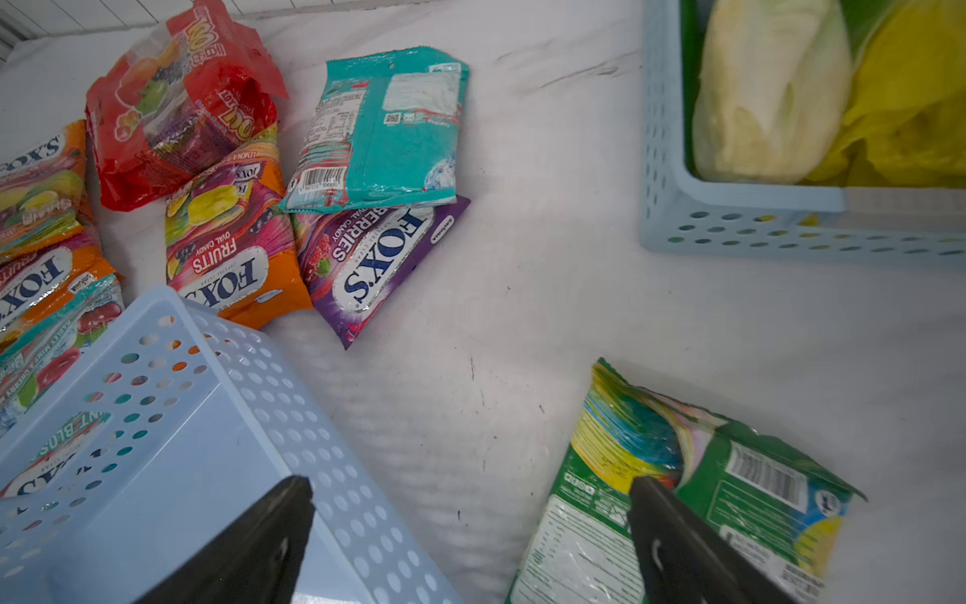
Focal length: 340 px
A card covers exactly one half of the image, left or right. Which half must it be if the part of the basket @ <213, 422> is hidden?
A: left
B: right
A

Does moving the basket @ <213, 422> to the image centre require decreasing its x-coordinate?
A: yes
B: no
B

